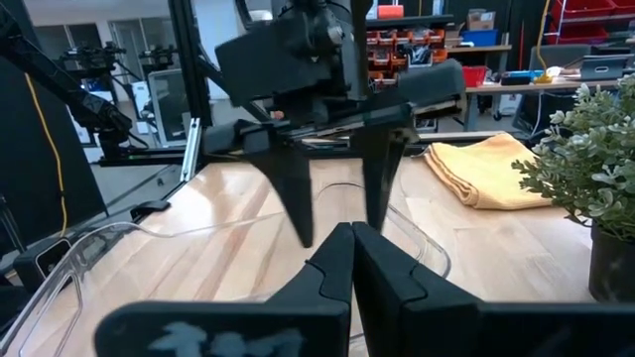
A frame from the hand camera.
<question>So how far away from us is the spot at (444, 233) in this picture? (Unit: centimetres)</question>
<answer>41 centimetres</answer>
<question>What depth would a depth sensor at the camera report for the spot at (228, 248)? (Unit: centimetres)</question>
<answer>42 centimetres</answer>
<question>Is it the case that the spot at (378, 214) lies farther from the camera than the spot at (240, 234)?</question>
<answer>no</answer>
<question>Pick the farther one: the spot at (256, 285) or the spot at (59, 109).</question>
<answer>the spot at (59, 109)</answer>
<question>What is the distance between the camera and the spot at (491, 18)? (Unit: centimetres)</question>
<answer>330 centimetres</answer>
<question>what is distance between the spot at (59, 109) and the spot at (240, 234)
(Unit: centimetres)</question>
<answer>219 centimetres</answer>
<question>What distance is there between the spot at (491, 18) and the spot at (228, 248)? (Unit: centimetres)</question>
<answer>388 centimetres</answer>
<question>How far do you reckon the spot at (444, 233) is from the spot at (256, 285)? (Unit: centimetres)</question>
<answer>24 centimetres</answer>
